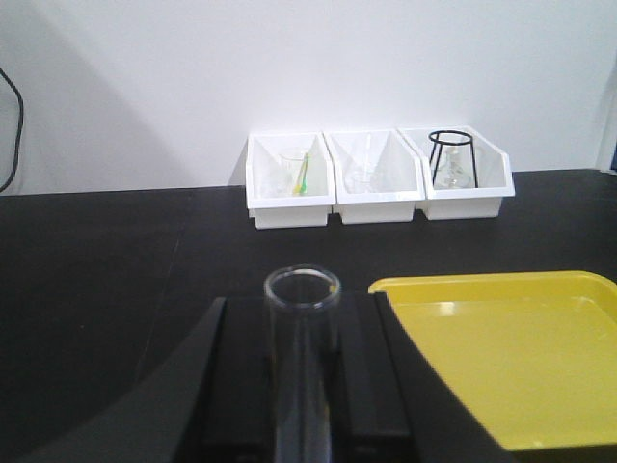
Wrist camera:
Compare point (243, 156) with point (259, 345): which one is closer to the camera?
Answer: Point (259, 345)
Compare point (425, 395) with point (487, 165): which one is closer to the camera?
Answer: Point (425, 395)
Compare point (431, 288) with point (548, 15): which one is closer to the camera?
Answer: Point (431, 288)
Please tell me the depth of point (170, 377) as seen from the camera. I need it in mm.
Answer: 82 mm
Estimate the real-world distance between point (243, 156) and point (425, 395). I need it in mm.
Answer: 965 mm
